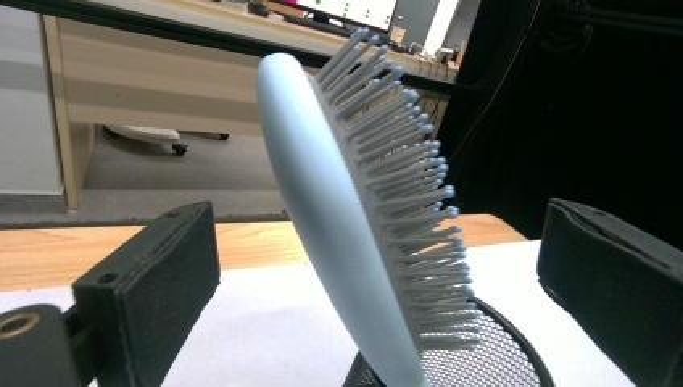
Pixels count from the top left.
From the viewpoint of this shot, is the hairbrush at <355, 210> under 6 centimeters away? No
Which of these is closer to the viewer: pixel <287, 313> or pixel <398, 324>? pixel <398, 324>
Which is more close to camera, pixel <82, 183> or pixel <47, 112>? pixel <47, 112>
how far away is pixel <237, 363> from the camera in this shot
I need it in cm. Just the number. 22.8
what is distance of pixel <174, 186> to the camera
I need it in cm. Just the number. 148.6
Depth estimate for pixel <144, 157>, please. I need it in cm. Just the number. 161.5
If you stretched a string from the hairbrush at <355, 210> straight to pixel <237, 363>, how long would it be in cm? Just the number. 19.9
